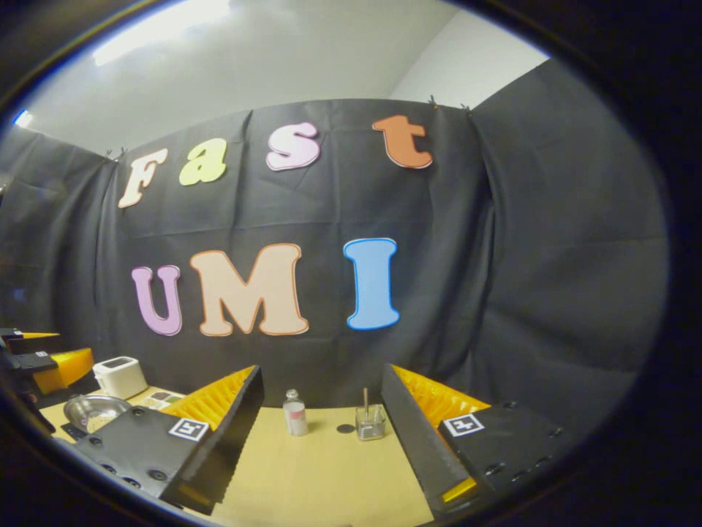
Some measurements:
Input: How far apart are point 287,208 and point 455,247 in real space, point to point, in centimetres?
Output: 52.7 centimetres
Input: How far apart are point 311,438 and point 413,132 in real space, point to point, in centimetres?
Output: 116.2 centimetres
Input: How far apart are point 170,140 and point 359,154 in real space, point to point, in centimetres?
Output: 86.2 centimetres
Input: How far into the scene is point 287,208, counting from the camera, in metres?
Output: 0.675 metres
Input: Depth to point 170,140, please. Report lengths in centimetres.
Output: 68.4 centimetres
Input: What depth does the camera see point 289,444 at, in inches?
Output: 18.1 inches
